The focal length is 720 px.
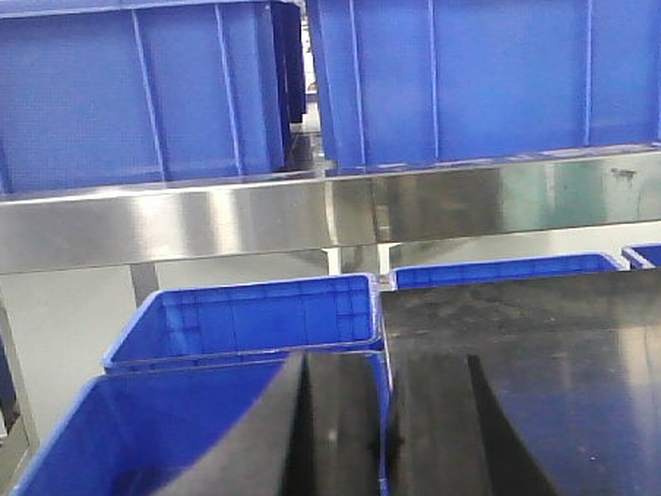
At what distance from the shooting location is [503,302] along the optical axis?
574 millimetres

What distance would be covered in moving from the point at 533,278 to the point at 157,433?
0.651m

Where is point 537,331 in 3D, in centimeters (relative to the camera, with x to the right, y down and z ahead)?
(15.0, 6.0, 51.8)

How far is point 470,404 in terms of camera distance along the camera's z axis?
3.95 inches

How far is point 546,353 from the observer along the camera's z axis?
484 mm

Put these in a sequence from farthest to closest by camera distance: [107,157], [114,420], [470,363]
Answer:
[114,420] > [107,157] > [470,363]

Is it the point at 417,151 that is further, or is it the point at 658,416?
the point at 417,151

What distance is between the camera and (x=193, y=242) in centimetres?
59.9

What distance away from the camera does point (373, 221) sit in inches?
23.17

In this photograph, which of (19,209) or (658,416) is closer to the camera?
(658,416)

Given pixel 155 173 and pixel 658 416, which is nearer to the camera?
pixel 658 416

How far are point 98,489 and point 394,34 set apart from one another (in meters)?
0.698

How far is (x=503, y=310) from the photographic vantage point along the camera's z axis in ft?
1.821

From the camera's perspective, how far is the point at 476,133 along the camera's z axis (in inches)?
25.01

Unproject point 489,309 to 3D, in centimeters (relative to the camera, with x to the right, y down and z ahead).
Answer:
(12.4, 4.8, 56.1)

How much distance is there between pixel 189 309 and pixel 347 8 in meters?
0.893

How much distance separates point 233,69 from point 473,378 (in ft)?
1.764

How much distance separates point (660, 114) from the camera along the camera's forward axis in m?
0.626

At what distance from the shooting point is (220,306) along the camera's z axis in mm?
1392

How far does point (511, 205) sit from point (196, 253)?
26.2cm

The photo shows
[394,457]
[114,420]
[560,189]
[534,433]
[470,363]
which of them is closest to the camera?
[394,457]

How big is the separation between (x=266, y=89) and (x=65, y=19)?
0.169 metres

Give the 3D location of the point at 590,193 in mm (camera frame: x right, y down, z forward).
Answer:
(211, -44, 578)
